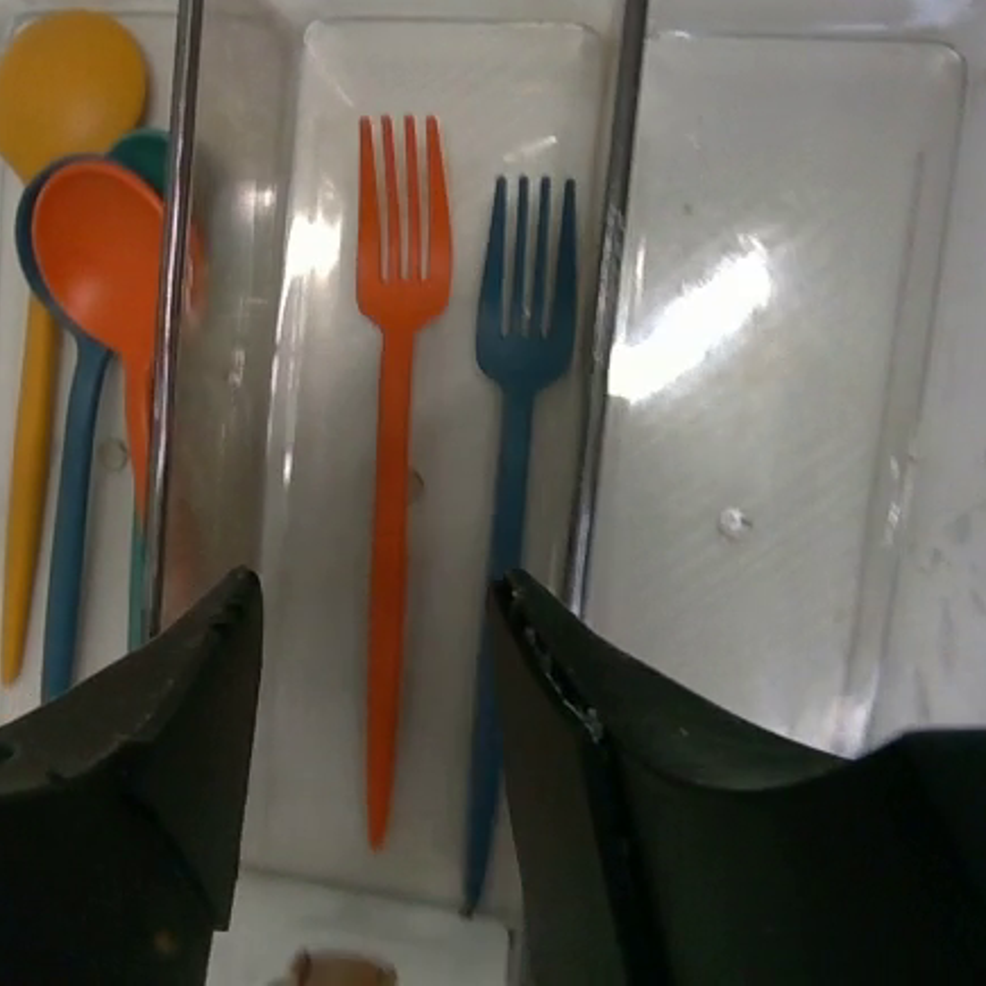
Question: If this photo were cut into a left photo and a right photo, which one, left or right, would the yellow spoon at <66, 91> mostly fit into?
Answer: left

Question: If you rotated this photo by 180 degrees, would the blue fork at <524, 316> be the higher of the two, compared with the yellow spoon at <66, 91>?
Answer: yes

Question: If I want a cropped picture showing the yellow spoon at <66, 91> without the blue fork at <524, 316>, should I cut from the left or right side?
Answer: right

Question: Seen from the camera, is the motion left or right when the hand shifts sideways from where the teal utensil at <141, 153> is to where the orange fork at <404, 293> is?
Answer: right

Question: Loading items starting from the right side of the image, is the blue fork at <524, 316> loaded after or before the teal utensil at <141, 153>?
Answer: before

